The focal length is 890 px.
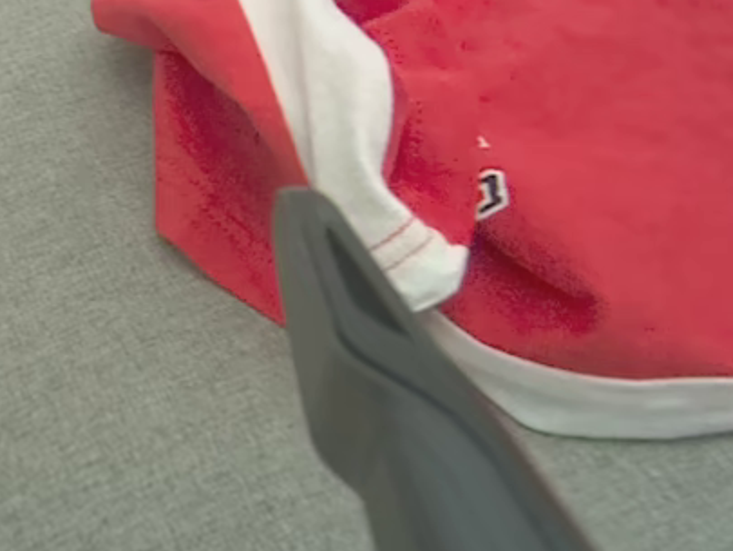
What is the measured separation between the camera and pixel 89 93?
27.2cm

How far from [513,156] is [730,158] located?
51 mm

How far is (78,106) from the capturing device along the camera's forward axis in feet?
0.874

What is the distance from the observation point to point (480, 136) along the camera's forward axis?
0.213 meters

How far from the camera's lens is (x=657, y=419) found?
21.8 cm

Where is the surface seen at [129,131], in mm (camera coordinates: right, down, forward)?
(-69, -42, 262)

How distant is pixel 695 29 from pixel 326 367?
0.197m

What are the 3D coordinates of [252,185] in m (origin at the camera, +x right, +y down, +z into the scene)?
(-0.028, -0.022, 0.229)

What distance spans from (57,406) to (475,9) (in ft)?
0.475

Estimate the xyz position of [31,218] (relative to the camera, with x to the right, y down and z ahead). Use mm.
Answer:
(-91, -14, 238)

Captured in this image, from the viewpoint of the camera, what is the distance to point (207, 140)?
9.38 inches

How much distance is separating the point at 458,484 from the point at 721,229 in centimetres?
16.1

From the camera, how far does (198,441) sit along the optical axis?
0.204 metres

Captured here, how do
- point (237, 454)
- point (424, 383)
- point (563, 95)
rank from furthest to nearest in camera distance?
1. point (563, 95)
2. point (237, 454)
3. point (424, 383)

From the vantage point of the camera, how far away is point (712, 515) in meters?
0.218

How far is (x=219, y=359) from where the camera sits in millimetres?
216

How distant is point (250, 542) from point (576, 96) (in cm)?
12.5

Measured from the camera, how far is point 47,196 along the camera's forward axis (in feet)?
0.796

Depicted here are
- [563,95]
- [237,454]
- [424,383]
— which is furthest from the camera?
[563,95]

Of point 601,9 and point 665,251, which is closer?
point 665,251

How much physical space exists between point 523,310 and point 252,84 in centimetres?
7.5
